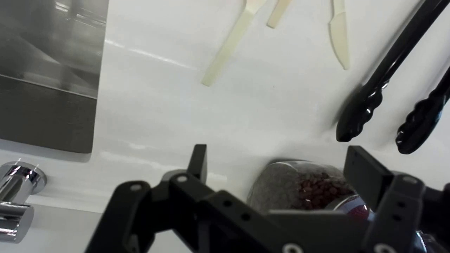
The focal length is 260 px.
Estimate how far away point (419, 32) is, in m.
0.257
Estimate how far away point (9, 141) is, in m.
0.317
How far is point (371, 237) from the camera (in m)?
0.073
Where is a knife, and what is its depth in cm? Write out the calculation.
Position in the image: (340, 40)
Endpoints: (329, 35), (347, 34)
Size in the image = sqrt((347 - 329)^2 + (35 - 34)^2) = 18 px
True size: about 1.9 cm
Distance = focal length * true size / size in the image = 260 * 1.9 / 18 = 27.4 cm
